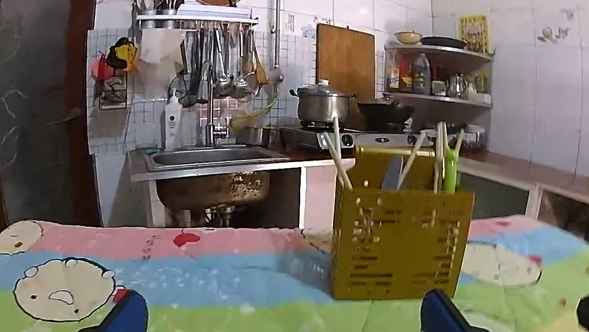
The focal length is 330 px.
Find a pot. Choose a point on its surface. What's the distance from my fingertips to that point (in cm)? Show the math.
Where the fingertips would meet: at (281, 287), depth ≈ 13.1 cm
Pot: at (319, 104), depth ≈ 144.4 cm
Ahead = object depth − fingertip depth = 144.4 − 13.1 = 131.3 cm
Right of the fingertips ≈ 16.8 cm
Down from the fingertips ≈ -46.5 cm
Straight-line distance = √(ahead² + right² + down²) = √(131.3² + 16.8² + (-46.5)²) = 140.3 cm
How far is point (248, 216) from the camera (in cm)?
163.9
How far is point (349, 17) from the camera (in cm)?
181.5
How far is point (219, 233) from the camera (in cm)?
50.7
